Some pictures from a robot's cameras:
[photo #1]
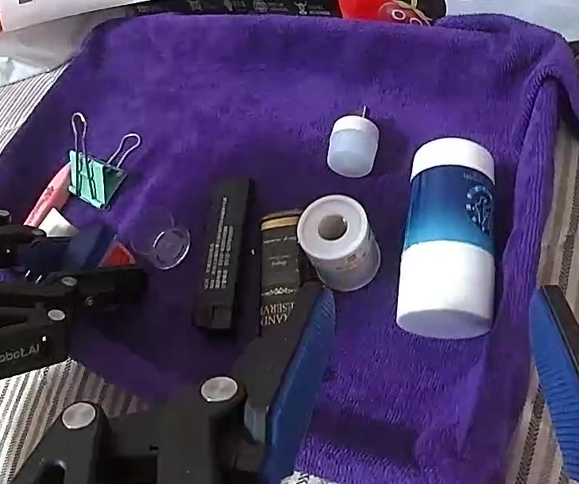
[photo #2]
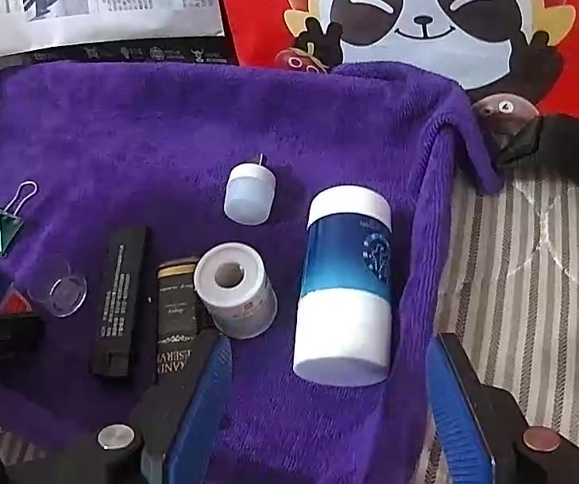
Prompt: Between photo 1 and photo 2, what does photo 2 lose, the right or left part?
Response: left

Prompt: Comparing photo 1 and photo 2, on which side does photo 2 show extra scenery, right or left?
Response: right

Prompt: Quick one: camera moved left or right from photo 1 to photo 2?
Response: right

